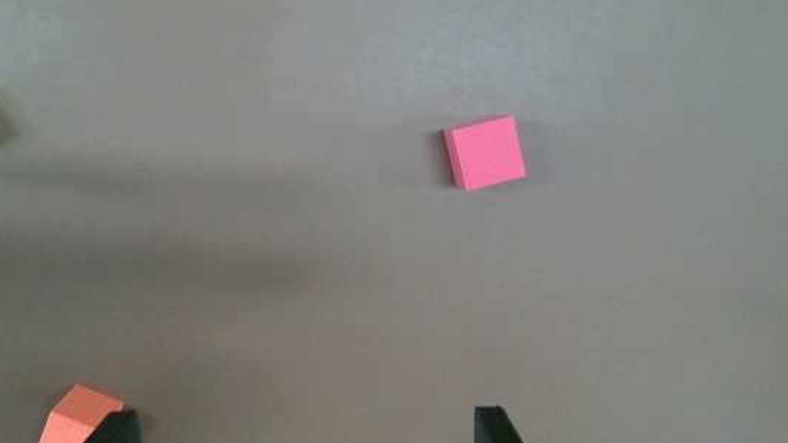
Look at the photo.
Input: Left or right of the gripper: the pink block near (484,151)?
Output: I'm going with right.
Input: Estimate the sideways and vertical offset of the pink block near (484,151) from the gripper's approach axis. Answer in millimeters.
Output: Move 147 millimeters right and 70 millimeters up.
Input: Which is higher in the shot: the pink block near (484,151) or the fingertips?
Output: In the shot, the pink block near (484,151) appears higher than the fingertips.
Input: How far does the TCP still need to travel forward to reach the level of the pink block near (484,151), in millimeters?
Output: I'd say 391 millimeters.
